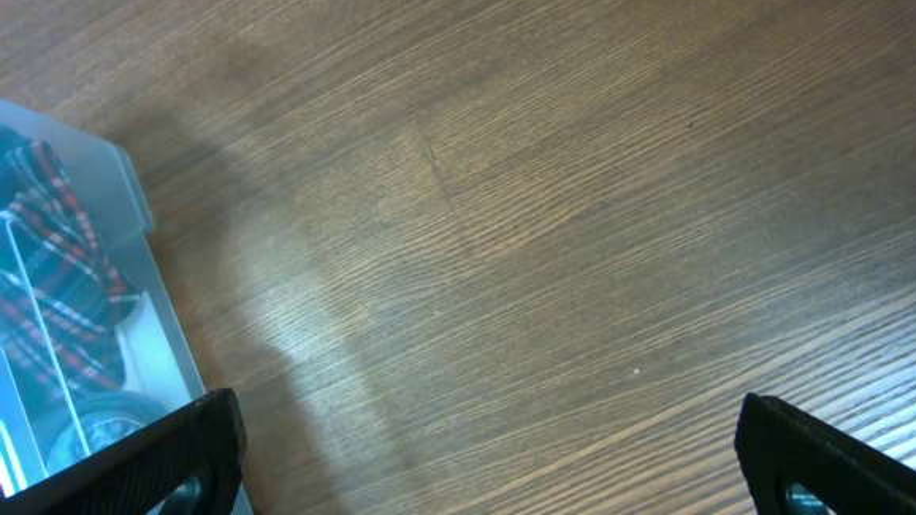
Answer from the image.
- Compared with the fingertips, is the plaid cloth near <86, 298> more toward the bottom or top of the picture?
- top
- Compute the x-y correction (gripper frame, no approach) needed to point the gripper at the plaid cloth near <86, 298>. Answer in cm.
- 22.9 centimeters to the left and 8.0 centimeters down
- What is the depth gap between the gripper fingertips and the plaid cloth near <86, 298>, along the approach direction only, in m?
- 0.164 meters
